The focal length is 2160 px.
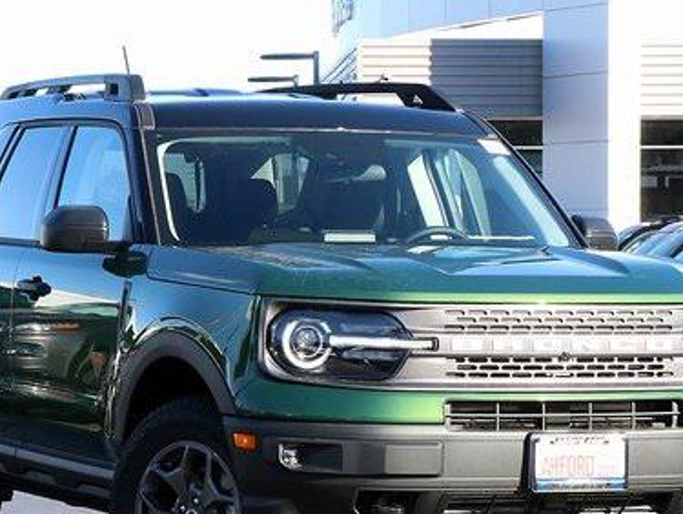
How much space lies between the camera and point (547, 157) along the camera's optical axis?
4402 centimetres

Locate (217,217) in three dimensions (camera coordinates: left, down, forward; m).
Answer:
(0.46, -0.15, 8.07)

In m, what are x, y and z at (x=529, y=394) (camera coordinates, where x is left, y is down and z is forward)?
(-0.60, 0.44, 6.87)

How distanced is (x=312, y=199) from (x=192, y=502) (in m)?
1.45

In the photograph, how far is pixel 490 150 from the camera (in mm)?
8848

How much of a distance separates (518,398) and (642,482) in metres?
0.49

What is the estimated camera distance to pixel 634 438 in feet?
22.7

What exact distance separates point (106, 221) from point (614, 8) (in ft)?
115

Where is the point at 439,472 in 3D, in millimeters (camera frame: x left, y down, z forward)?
(-307, 674, 6732)

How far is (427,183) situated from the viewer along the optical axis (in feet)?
27.9

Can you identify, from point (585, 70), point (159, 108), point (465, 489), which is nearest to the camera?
point (465, 489)

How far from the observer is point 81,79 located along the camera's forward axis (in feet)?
30.3

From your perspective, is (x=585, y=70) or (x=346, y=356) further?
(x=585, y=70)

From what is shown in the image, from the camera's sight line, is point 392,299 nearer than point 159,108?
Yes

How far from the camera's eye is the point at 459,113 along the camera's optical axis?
29.4 ft

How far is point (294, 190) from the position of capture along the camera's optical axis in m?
8.24

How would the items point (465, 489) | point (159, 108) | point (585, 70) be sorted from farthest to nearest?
point (585, 70)
point (159, 108)
point (465, 489)

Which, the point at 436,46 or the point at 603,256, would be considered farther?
the point at 436,46

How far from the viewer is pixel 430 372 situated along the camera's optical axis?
6851mm

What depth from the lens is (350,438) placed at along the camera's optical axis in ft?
22.1

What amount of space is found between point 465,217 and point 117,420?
5.39ft

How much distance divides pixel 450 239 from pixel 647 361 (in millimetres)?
1328

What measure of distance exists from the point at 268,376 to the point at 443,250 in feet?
3.78
